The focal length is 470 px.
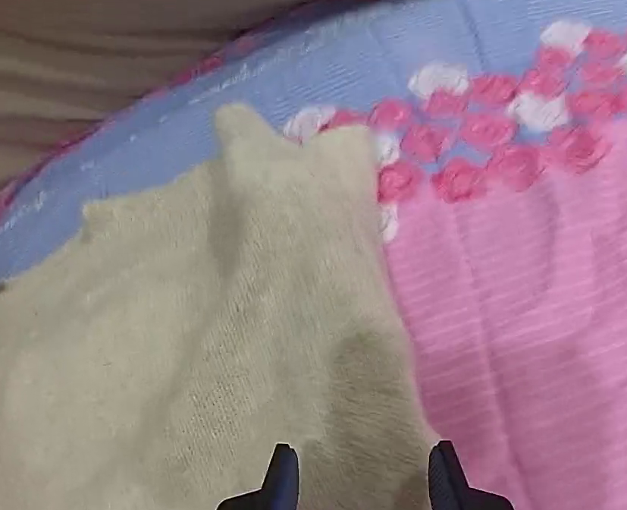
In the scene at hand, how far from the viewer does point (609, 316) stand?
0.160 metres

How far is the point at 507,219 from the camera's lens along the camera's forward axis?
203mm

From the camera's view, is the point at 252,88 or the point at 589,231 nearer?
the point at 589,231

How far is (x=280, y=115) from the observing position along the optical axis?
12.53 inches

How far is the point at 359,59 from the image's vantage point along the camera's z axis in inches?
12.53

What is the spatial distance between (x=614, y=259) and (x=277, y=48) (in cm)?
33.4

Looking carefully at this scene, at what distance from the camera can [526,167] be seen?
8.42 inches

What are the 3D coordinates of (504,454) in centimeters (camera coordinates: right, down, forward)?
(7.0, 7.2, 15.1)

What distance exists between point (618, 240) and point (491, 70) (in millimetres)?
138

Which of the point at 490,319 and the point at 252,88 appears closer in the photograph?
the point at 490,319

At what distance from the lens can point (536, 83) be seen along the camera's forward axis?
0.788 ft

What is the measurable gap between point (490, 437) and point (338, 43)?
307 millimetres

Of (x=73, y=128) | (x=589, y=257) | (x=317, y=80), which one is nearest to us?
(x=589, y=257)

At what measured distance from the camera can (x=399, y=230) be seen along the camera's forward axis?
0.224 meters

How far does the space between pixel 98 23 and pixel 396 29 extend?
270 mm

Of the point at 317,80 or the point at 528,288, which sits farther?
the point at 317,80

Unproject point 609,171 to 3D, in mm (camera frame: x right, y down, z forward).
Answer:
(139, -46, 192)

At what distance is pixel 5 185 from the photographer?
550 mm

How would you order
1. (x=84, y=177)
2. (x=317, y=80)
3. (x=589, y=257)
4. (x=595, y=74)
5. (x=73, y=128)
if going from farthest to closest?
(x=73, y=128) → (x=84, y=177) → (x=317, y=80) → (x=595, y=74) → (x=589, y=257)

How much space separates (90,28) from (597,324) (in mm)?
463

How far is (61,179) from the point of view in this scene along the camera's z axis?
459 mm

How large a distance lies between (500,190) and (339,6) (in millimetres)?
282

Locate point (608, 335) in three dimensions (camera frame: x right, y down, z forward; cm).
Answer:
(11.5, 2.8, 15.7)
